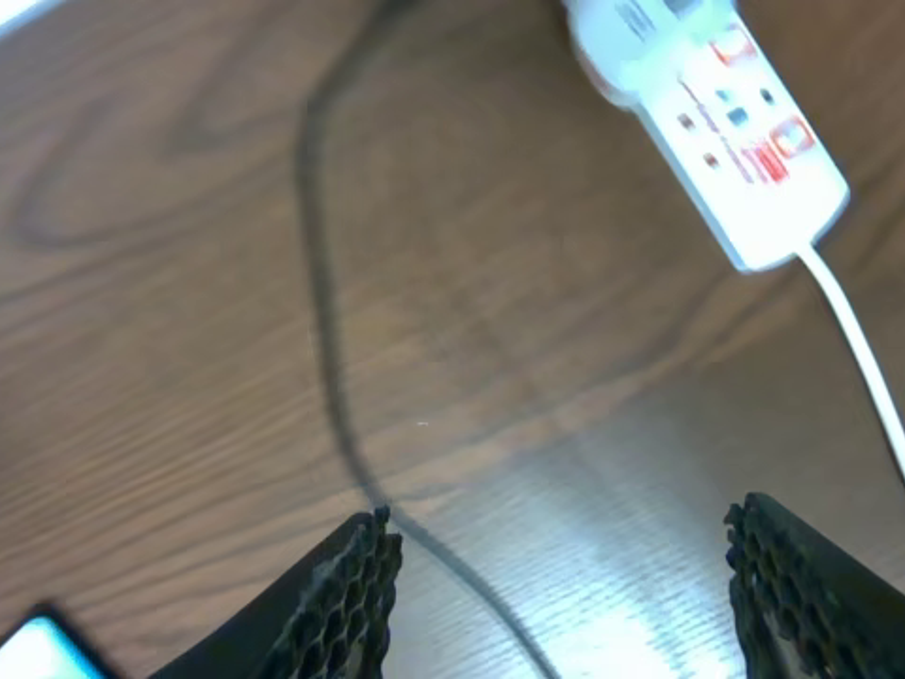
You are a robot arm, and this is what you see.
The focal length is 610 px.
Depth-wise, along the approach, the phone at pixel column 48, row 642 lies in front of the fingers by 16.3 centimeters.
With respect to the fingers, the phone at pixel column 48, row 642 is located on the left.
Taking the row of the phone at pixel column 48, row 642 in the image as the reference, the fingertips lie above it.
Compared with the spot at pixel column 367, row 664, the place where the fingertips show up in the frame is higher.
